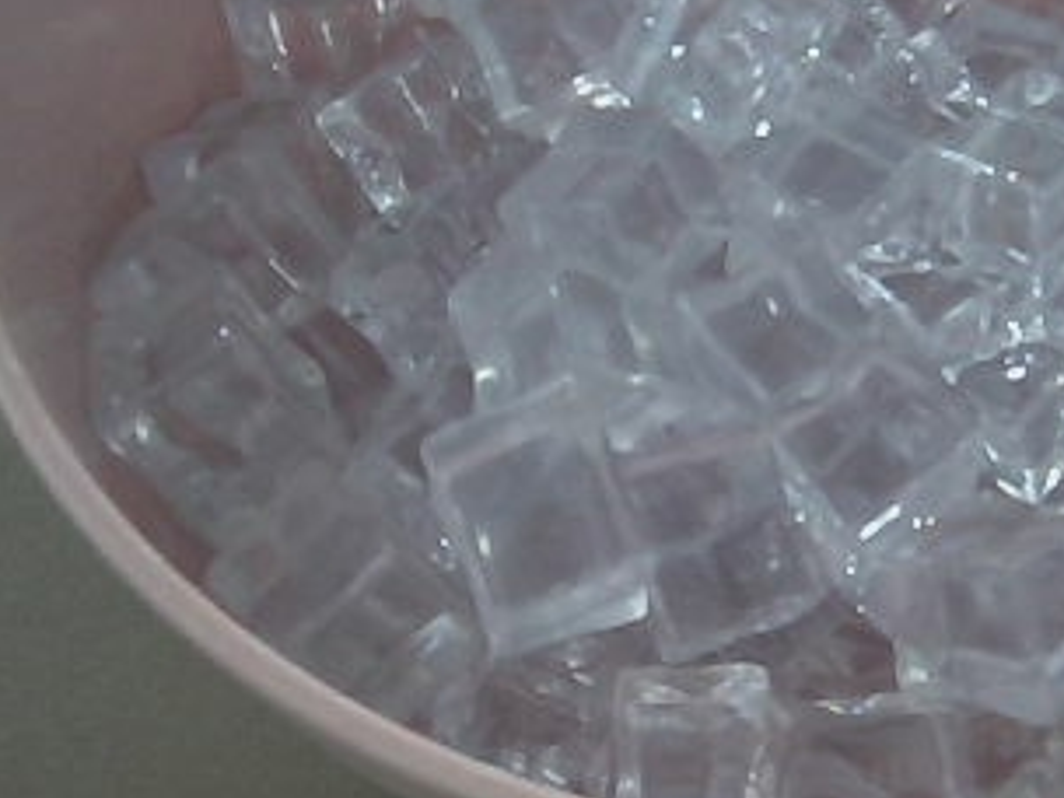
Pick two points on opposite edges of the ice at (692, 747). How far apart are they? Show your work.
Real size ≈ 1.9 cm
Edges: (614, 747), (778, 747)
Size in the image = 778 − 614 = 164 px
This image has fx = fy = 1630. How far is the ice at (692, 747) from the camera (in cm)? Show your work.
Depth = focal length × real size ÷ size in the image = 1630 × 1.9 ÷ 164 = 18.9 cm
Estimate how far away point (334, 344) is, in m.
0.22
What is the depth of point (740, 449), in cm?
20.5
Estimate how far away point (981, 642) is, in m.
0.20
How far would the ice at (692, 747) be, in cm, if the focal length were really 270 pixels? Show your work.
Depth = focal length × real size ÷ size in the image = 270 × 1.9 ÷ 164 = 3.1 cm
